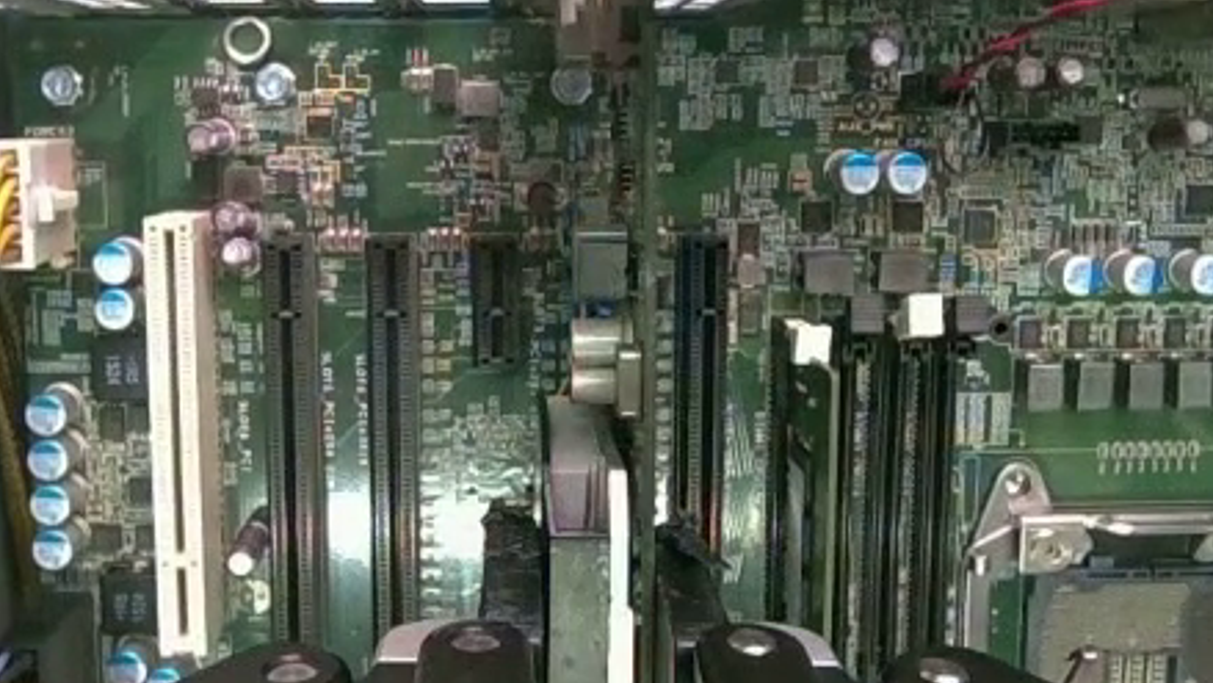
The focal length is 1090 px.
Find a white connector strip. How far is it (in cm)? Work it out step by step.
Pixel: (178, 239)
Edges: (177, 213), (192, 653)
Span in the image = √((192 - 177)² + (653 - 213)²) = 440 px
Physical span ≈ 8.6 cm
Depth = focal length · physical span / span in the image = 1090 · 8.6 / 440 = 21.3 cm
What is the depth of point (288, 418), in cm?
21.9
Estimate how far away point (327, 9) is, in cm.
21.2
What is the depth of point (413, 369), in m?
0.220
